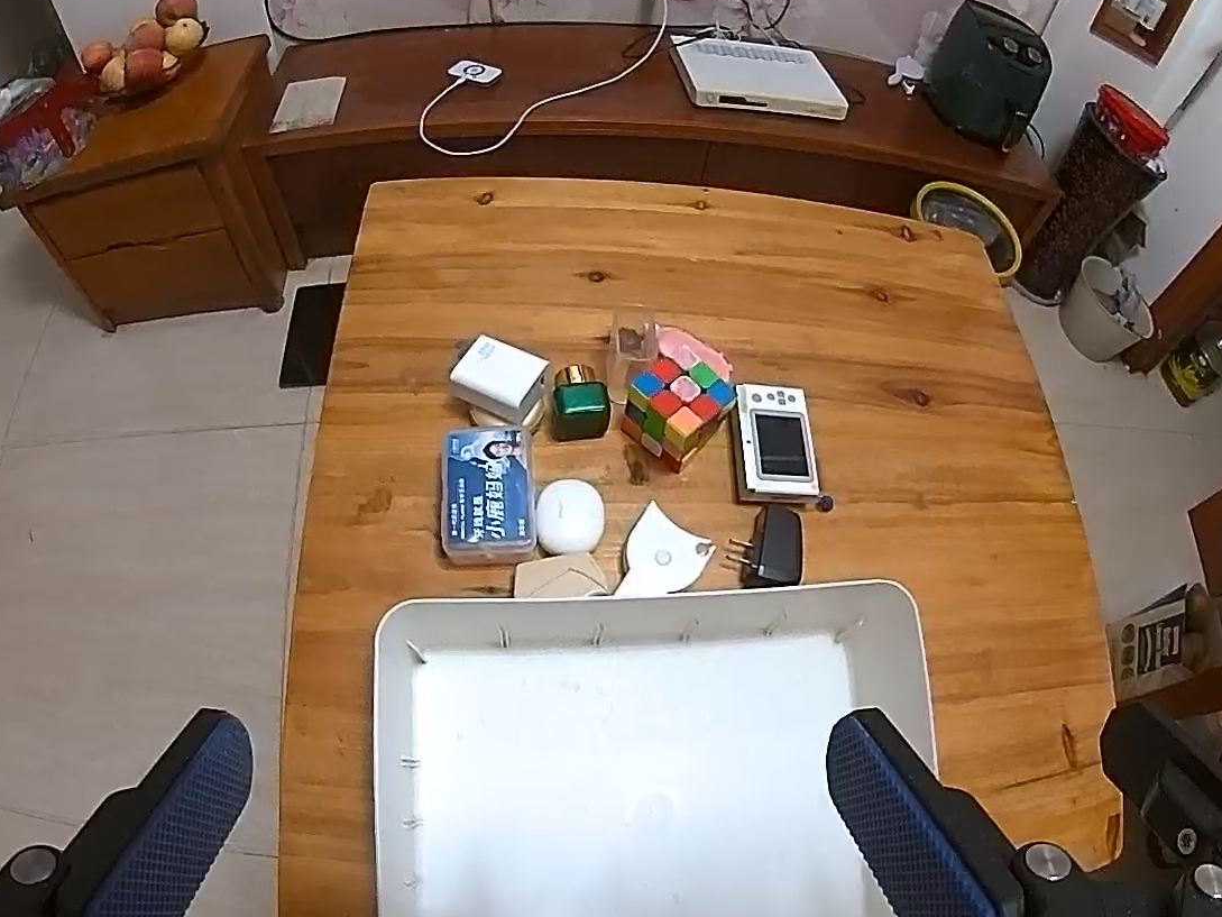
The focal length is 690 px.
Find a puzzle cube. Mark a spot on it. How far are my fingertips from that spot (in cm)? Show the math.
Where the fingertips would meet: at (532, 698), depth ≈ 13.1 cm
Puzzle cube: at (677, 409), depth ≈ 44.0 cm
Forward = object depth − fingertip depth = 44.0 − 13.1 = 30.9 cm
Right of the fingertips ≈ 9.3 cm
Down from the fingertips ≈ -10.6 cm
Distance = √(forward² + right² + down²) = √(30.9² + 9.3² + (-10.6)²) = 34.0 cm
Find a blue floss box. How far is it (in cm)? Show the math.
Location: (489, 524)
Edge pixels: (485, 428), (489, 562)
Size in the image = √((489 − 485)² + (562 − 428)²) = 134 px
Physical size ≈ 8.9 cm
Depth = focal length × physical size ÷ size in the image = 690 × 8.9 ÷ 134 = 45.8 cm
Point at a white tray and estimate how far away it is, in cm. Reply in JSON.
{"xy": [615, 844], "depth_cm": 38.5}
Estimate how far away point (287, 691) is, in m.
0.418
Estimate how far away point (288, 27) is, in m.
1.156
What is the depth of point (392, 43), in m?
1.180
